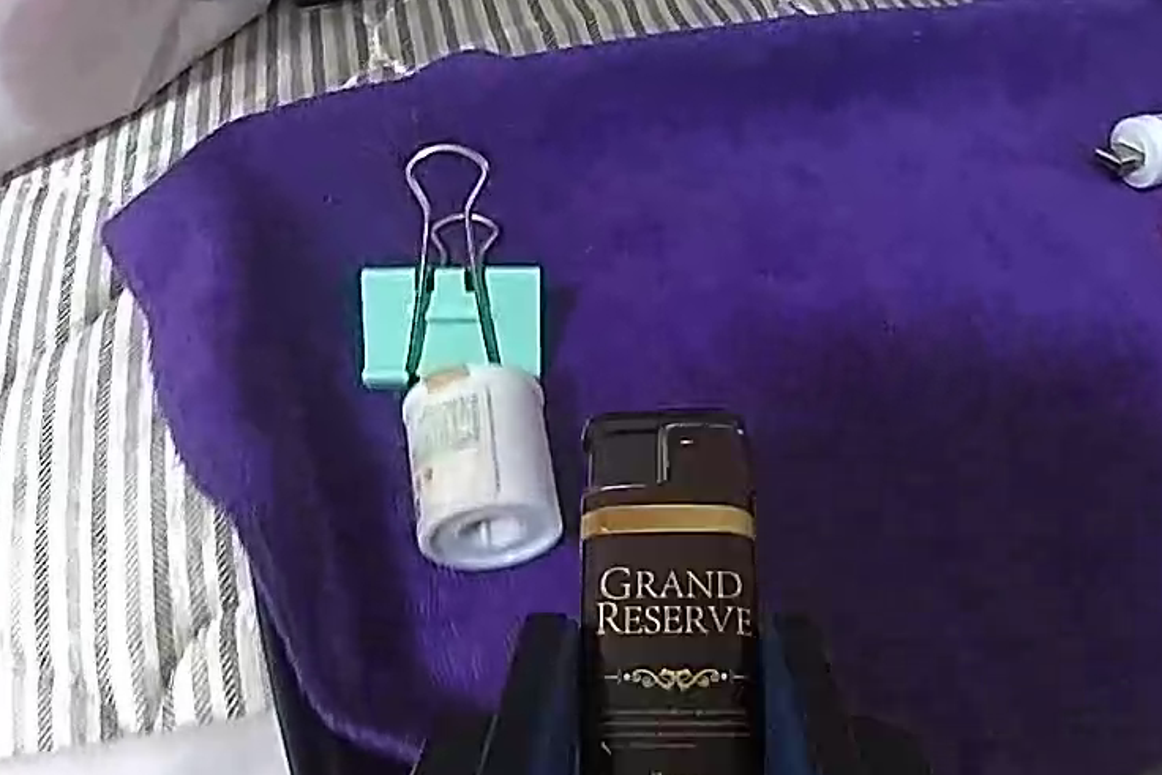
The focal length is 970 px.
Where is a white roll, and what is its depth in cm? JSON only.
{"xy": [483, 485], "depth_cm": 17.8}
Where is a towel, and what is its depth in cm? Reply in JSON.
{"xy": [1071, 499], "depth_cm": 21.7}
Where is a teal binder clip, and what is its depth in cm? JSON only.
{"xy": [439, 314], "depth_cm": 21.5}
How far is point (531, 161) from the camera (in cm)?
25.1
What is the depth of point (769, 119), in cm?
27.3
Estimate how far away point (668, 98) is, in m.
0.26
